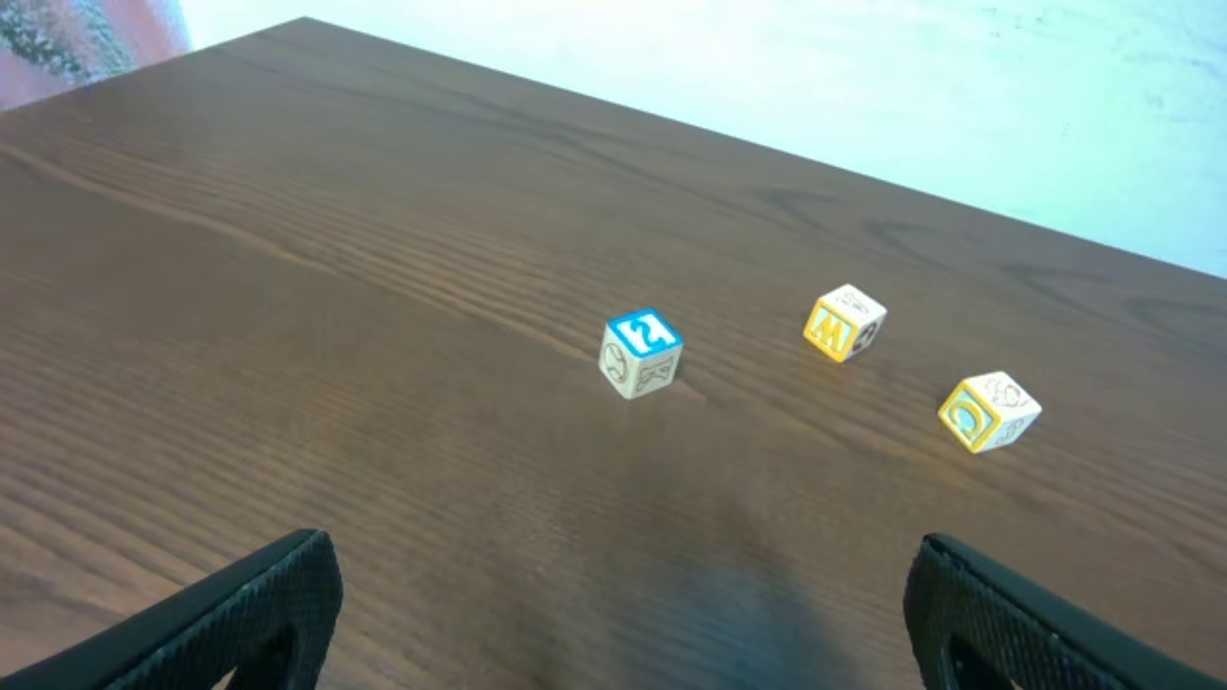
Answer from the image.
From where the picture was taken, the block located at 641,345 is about 30.3 cm away.
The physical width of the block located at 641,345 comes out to 4.5 cm.
